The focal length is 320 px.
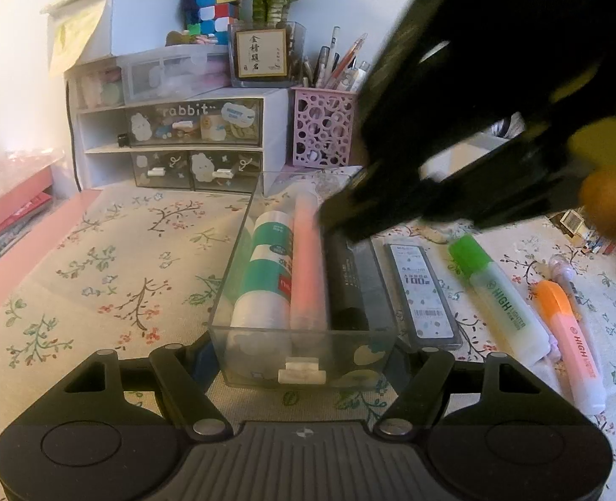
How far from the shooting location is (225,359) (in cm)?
11.3

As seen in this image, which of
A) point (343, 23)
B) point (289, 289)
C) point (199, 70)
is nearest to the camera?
point (289, 289)

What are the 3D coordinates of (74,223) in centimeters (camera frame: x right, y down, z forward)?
(-22.1, -2.7, 23.9)

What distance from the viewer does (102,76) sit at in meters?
0.218

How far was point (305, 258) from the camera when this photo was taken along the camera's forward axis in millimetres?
156

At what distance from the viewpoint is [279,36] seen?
273 mm

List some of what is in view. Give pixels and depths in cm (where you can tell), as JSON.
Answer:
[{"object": "orange highlighter", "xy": [576, 343]}, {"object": "pink perforated pen holder", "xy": [322, 128], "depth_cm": 34.0}, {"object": "clear pen", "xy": [561, 272]}, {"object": "white-and-green glue stick", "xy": [269, 267], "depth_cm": 14.9}, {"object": "pink highlighter", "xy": [307, 267], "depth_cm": 14.9}, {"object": "black pen", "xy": [347, 280]}]

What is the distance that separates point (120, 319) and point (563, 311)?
288 millimetres

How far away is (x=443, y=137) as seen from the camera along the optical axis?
8.2cm

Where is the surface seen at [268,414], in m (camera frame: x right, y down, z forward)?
(-0.017, 0.070, 0.123)

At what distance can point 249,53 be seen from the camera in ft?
0.934

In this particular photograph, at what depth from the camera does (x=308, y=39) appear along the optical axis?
1.076ft

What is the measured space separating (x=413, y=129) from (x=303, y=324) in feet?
0.263

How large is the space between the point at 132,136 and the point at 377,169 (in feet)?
0.903

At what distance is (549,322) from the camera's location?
17.1 cm

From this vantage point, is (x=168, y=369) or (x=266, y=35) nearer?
(x=168, y=369)

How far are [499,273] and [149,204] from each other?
0.293 metres

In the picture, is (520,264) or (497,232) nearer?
(520,264)
